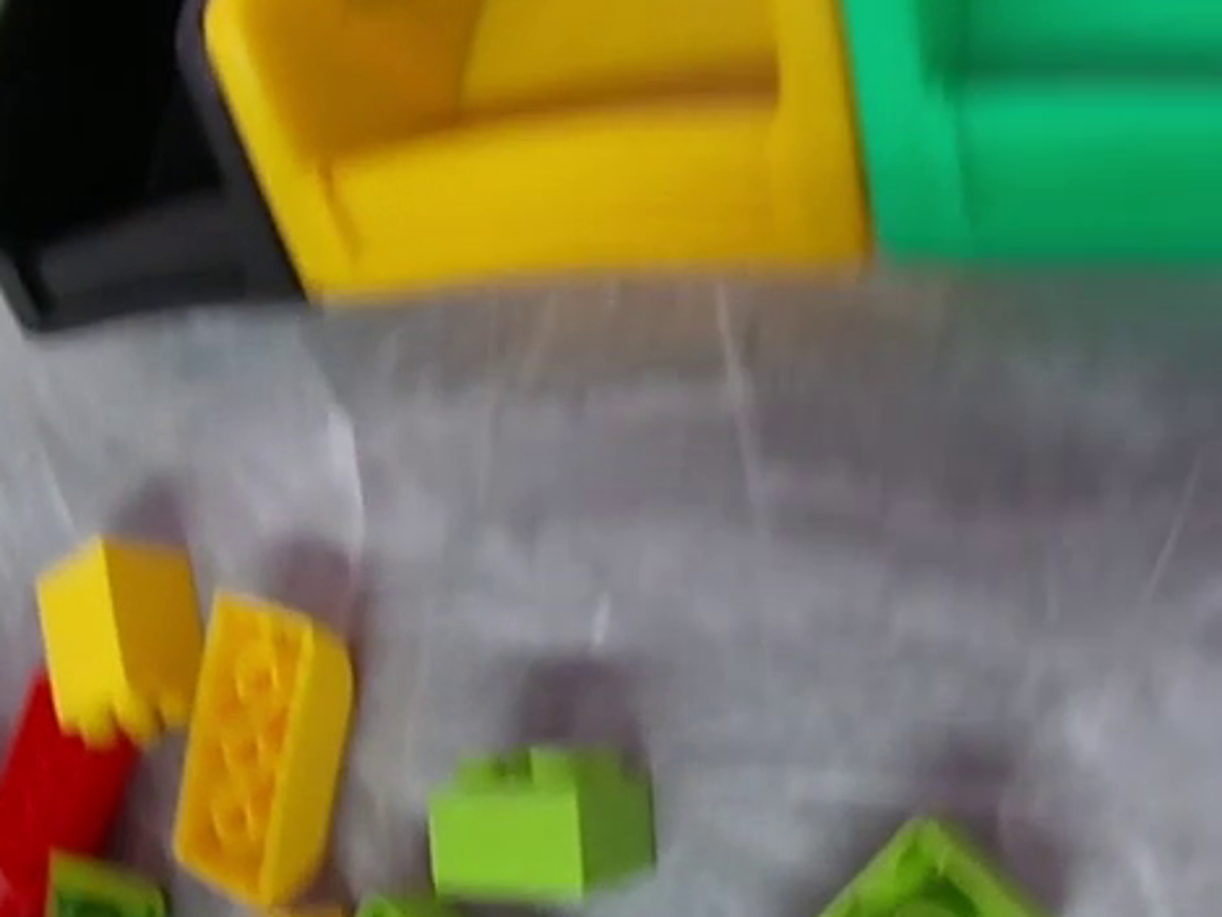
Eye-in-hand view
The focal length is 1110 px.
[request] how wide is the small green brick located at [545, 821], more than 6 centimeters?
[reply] no
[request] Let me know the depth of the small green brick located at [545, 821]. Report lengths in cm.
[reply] 18.2 centimeters
